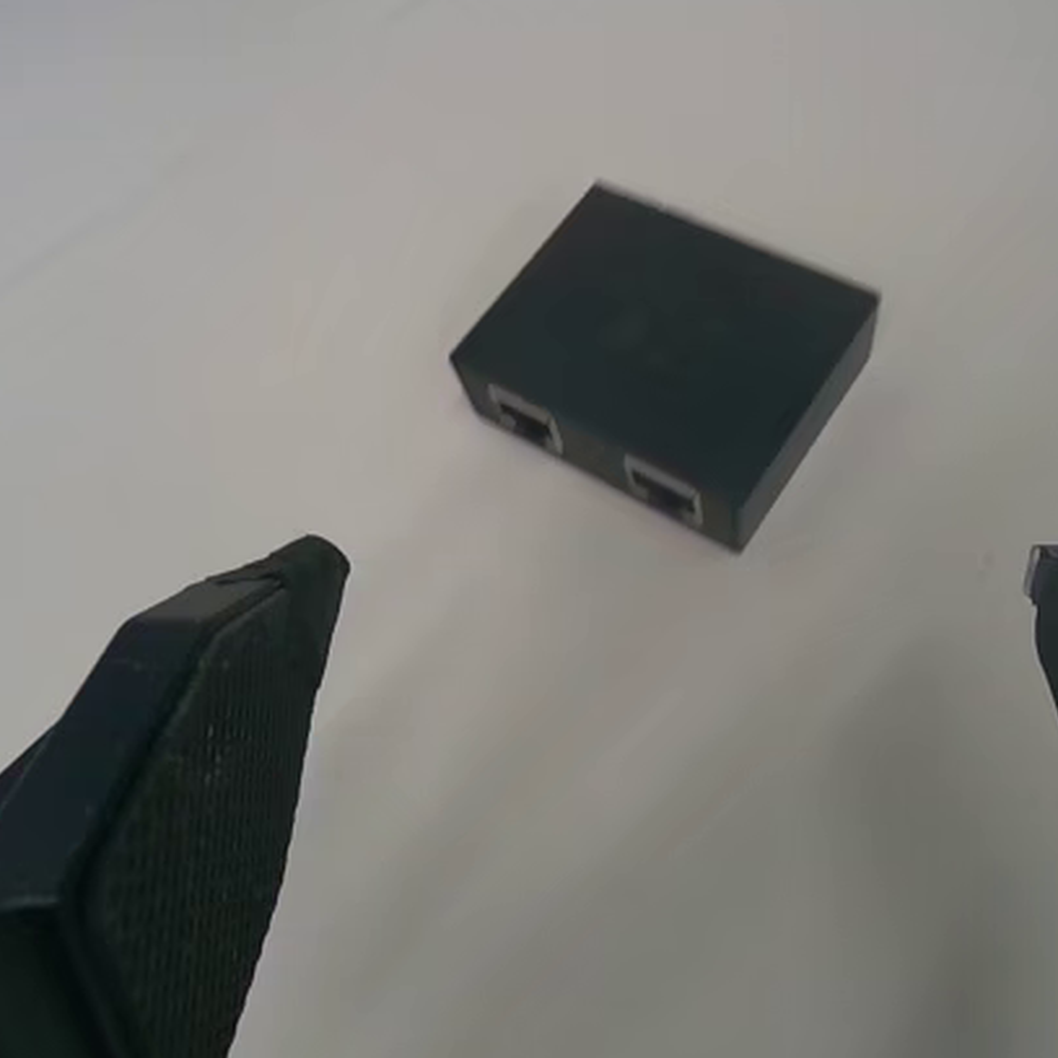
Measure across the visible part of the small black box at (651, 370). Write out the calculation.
Real size ≈ 4.7 cm
Opposite edges: (597, 474), (723, 236)
Size in pixels = √((723 - 597)² + (474 - 236)²) = 269 px
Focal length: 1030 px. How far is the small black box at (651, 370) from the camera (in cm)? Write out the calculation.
Distance = focal length · real size / size in pixels = 1030 · 4.7 / 269 = 18.0 cm
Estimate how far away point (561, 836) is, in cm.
14.2
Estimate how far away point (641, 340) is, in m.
0.170
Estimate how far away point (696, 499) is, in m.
0.159
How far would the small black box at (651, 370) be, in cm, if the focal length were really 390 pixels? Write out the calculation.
Distance = focal length · real size / size in pixels = 390 · 4.7 / 269 = 6.8 cm
